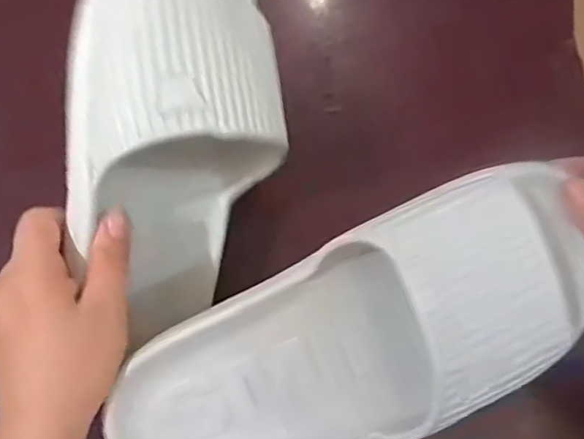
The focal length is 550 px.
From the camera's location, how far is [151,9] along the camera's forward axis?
0.910 ft

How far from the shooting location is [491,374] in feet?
0.806

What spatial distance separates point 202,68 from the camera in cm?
28.3

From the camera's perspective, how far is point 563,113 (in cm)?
44.0

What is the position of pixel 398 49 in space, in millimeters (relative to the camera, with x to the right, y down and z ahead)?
(89, -142, 471)

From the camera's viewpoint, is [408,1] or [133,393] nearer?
[133,393]

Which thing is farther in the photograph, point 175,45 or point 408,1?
point 408,1

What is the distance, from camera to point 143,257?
12.60 inches

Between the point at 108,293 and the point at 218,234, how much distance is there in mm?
86

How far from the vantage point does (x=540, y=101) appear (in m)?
0.451

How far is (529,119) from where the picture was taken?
45.1 centimetres

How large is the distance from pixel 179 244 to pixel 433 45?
0.927 feet

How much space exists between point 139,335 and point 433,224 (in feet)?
0.575

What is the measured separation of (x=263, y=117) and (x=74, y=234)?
11.7 cm

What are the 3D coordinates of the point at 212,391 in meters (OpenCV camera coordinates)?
(-0.041, 0.088, 0.280)

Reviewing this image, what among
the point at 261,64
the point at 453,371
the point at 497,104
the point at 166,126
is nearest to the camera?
the point at 453,371

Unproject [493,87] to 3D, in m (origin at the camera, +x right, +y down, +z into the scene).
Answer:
(0.168, -0.110, 0.466)

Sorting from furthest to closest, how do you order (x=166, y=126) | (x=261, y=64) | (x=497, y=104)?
(x=497, y=104) > (x=261, y=64) > (x=166, y=126)

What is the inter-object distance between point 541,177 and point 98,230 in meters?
0.233

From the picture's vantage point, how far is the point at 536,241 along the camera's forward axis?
0.267m

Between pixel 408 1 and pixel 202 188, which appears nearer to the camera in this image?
pixel 202 188

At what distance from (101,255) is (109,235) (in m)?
0.011

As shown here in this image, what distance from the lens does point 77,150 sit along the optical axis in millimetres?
286
